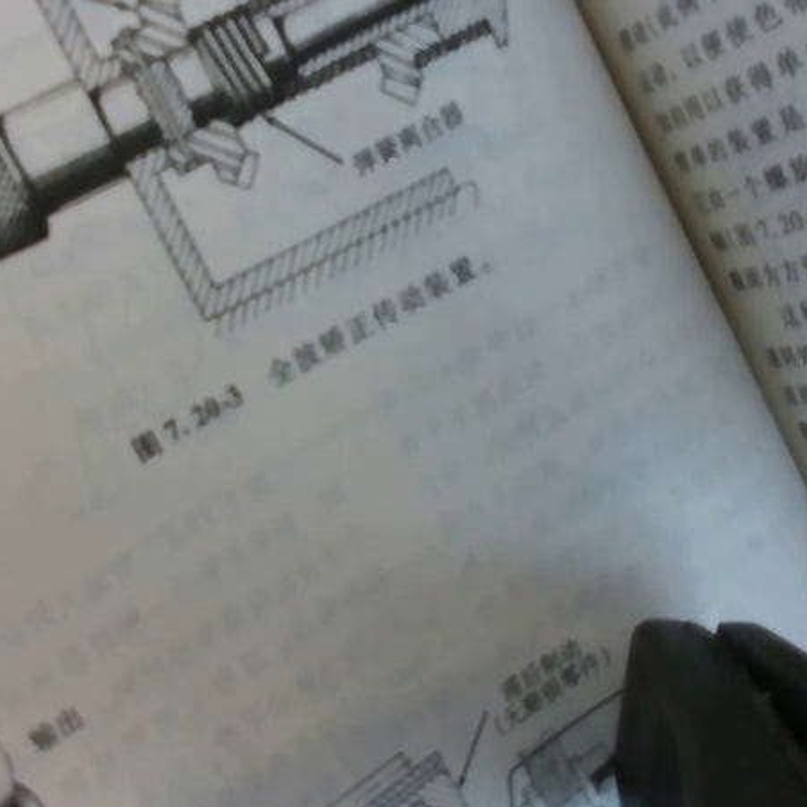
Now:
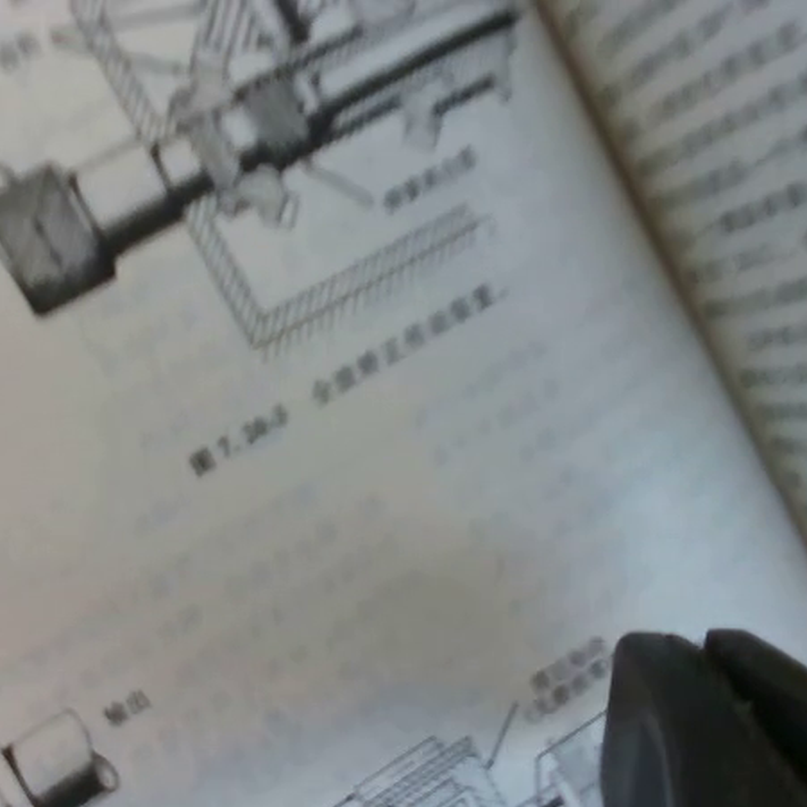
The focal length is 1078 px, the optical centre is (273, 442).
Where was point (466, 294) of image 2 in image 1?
[443, 267]
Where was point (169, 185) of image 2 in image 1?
[111, 134]
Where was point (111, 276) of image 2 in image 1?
[44, 235]
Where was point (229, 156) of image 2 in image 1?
[181, 105]
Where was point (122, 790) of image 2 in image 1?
out of view
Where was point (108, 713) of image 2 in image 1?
[34, 735]
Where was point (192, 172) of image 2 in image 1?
[138, 121]
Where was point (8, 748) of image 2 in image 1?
out of view
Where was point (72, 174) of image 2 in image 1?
out of view
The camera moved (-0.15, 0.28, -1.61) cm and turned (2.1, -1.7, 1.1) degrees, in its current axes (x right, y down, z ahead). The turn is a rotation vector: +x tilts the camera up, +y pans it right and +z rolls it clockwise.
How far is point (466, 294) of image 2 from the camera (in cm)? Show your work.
Match in image 1: (443, 267)
Lens distortion: small
Corrected for the turn = (443, 267) rotated by (-2.1, 1.7, -1.1) degrees = (472, 303)
Disparity in y = 303 − 294 = 9 px, too small to triangulate
Depth ≈ 14.2 cm
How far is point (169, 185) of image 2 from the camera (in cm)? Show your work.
Match in image 1: (111, 134)
Lens distortion: small
Corrected for the turn = (111, 134) rotated by (-2.1, 1.7, -1.1) degrees = (140, 180)
Disparity in x = 140 − 169 = -29 px
Pixels from centre = 140 − 273 = -133 px
Depth = (focal length × move right − pixels from centre × move ahead) / disparity = (1078 × (-0.15) − (-133) × (-1.61)) / (-29) = (-161.7 − 214.13) / (-29) = -375.83 / (-29) = 13.0 cm
